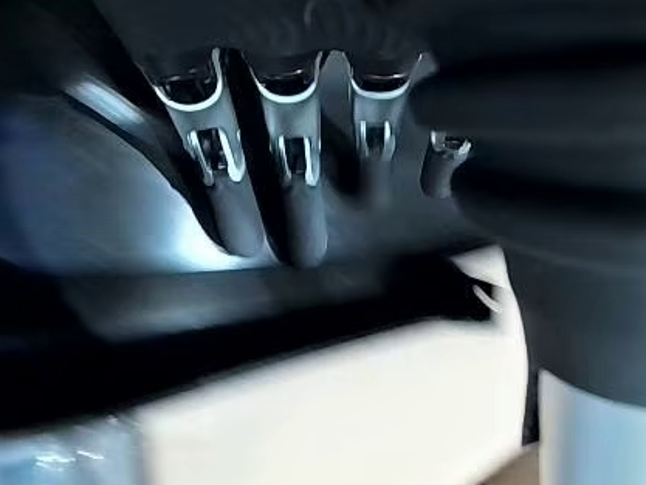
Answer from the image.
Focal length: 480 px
What's the distance from my viewpoint to the point at (592, 450) (m)? Format: JSON -> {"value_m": 0.069}
Estimate the true distance between the point at (278, 8) and the point at (352, 10). Report lengths in m. Format: JSON -> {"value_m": 0.010}
Tell me the distance between the camera and the point at (278, 8). Report lengths in m. Format: JSON -> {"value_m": 0.068}
Checking: how far is the point at (84, 138) from the point at (592, 450) (m)? Format: JSON -> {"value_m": 0.107}
How far is the point at (426, 93) from me, looking through this camera (m)? Format: JSON -> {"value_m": 0.065}
Depth of the point at (84, 138) from the viewer (m)? Format: JSON -> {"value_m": 0.102}
